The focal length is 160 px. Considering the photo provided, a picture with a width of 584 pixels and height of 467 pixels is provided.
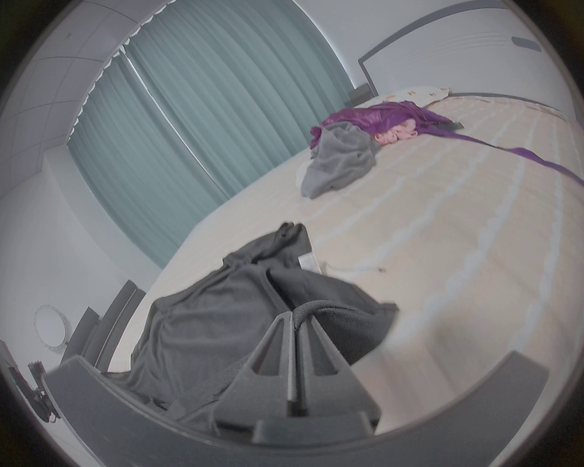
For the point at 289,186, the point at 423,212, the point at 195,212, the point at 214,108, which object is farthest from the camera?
the point at 195,212

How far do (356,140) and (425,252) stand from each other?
27.1cm

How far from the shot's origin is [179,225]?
1650mm

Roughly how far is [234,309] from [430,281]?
24.2 cm

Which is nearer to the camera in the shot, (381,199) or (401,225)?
(401,225)

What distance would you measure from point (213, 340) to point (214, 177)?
158.2cm

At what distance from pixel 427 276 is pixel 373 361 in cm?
8.6

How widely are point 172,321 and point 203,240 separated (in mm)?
450

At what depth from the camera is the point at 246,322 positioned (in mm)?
186

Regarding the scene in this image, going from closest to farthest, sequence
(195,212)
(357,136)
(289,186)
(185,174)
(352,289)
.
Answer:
(352,289) < (357,136) < (289,186) < (185,174) < (195,212)

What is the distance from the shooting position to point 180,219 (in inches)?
63.60

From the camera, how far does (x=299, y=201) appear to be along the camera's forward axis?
1.252 ft

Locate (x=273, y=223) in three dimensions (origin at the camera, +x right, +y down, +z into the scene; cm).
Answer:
(-4.2, -2.3, 36.7)

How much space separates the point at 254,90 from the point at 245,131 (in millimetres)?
385

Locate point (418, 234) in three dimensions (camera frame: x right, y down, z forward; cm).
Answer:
(14.0, 0.1, 14.4)

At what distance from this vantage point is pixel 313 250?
22.3 centimetres

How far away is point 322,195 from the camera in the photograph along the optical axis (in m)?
0.341

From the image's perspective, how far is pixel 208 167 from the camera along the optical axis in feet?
4.492

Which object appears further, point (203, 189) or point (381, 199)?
point (203, 189)

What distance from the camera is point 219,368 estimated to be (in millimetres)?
146

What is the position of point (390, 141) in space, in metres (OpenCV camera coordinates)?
(0.274, -0.255, 0.355)

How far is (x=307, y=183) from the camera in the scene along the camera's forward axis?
0.357 metres

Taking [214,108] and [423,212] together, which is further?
[214,108]
